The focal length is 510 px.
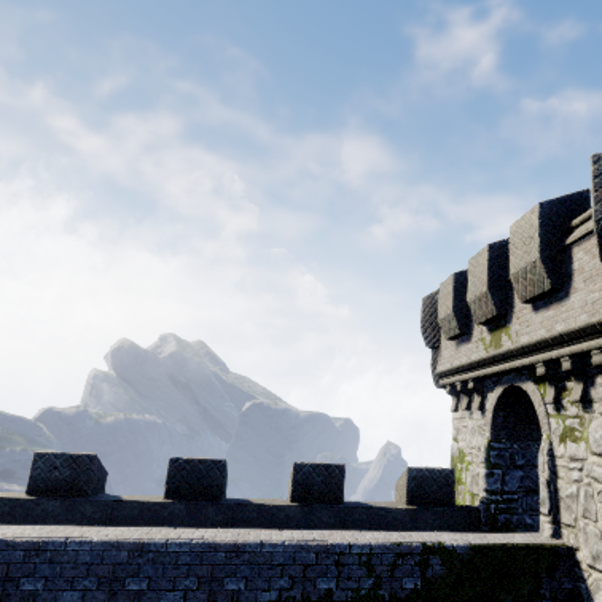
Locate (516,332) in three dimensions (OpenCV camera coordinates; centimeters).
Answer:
(505, 73, 1114)

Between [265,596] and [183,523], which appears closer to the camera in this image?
[265,596]

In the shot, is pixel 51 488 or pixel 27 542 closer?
pixel 27 542

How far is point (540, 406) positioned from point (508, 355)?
1.48 metres

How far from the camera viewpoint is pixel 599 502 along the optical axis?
829 centimetres

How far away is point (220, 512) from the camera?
12.6 metres

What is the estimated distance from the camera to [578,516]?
29.1 ft

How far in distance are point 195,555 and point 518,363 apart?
7.55 metres

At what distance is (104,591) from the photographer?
8606 millimetres

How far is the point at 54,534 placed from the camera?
29.6 feet

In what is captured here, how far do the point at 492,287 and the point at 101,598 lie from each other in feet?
32.0

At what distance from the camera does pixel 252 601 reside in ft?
28.3

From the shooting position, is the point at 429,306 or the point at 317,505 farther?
the point at 429,306

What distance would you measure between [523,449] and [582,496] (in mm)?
4279

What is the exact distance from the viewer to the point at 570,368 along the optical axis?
355 inches

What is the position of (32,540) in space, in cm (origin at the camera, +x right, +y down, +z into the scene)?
(-404, 373, 875)

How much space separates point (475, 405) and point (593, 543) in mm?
5765

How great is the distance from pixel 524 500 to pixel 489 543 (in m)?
4.57

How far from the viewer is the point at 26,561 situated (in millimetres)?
8680

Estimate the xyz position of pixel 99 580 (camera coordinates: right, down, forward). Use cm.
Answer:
(-303, 438, 864)

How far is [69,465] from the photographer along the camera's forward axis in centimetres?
1306

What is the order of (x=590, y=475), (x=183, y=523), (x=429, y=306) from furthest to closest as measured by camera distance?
(x=429, y=306), (x=183, y=523), (x=590, y=475)

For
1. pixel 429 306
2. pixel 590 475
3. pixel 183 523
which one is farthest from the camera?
pixel 429 306
